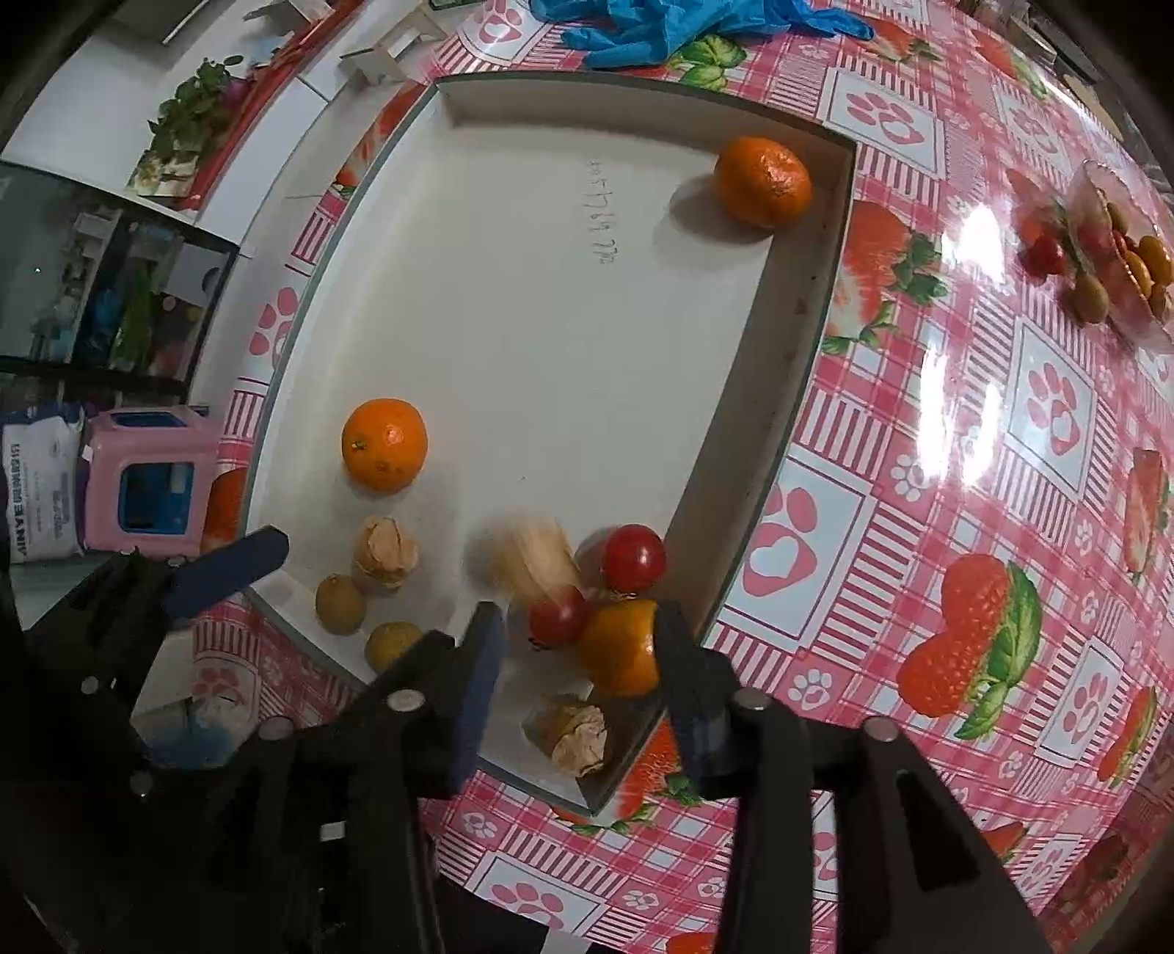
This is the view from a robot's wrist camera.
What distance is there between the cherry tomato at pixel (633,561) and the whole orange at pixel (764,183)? Approximately 15 cm
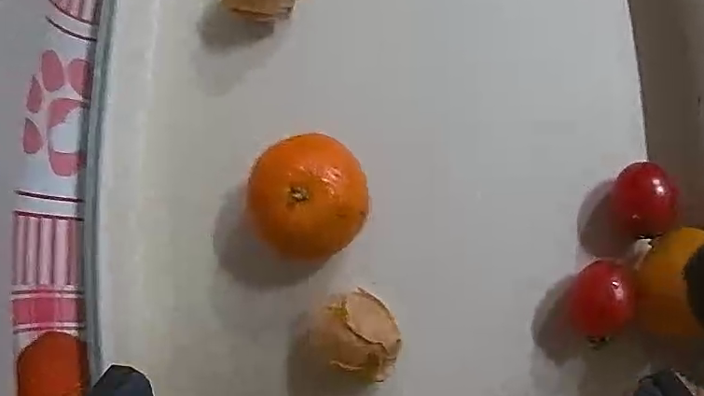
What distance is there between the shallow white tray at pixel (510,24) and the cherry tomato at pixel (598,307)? Approximately 10 cm
